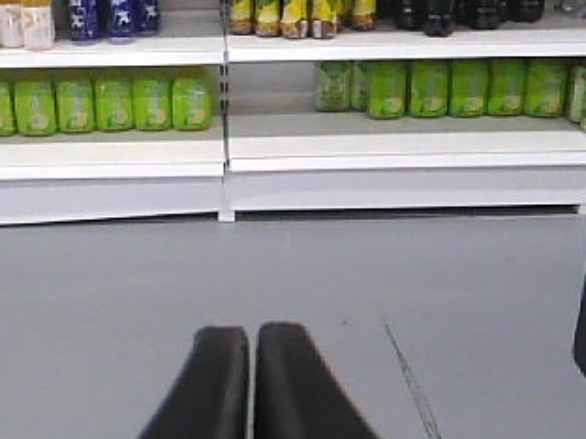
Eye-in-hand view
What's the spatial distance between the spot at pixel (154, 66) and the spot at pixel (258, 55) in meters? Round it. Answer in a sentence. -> distance from the spot at pixel (154, 66) to the spot at pixel (258, 55) is roughly 0.3 m
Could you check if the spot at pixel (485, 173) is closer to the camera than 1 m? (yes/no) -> No.
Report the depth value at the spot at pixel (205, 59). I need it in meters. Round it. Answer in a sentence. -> The distance between the camera and the spot at pixel (205, 59) comes out to 2.1 m.
